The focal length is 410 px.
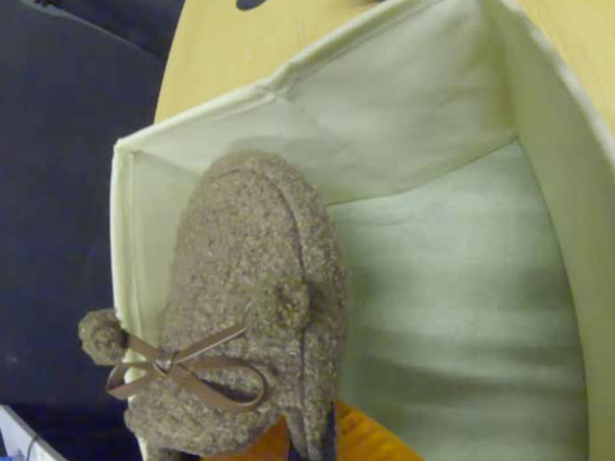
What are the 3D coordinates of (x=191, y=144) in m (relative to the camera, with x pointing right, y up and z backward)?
(-0.058, 0.050, -0.196)

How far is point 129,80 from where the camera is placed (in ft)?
2.437

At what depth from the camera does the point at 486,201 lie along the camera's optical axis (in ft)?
0.826

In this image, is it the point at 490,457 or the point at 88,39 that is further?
the point at 88,39

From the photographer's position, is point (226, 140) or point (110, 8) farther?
point (110, 8)

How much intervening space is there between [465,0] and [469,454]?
287mm

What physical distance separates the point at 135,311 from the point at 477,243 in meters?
0.207

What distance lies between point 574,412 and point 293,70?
0.262 m

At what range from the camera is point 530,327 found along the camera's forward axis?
0.220 meters

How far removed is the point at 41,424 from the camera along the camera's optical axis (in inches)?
28.36

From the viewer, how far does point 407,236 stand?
276 mm

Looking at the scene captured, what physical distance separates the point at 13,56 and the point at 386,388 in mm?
830

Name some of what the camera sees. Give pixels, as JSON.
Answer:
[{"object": "open cream fabric storage box", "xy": [596, 286]}]

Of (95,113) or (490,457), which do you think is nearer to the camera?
(490,457)

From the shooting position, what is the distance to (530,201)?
0.235m

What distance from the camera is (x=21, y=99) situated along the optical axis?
590 mm

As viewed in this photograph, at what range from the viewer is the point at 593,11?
8.98 inches

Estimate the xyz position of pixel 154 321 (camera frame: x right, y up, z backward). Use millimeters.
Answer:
(-75, -50, -186)
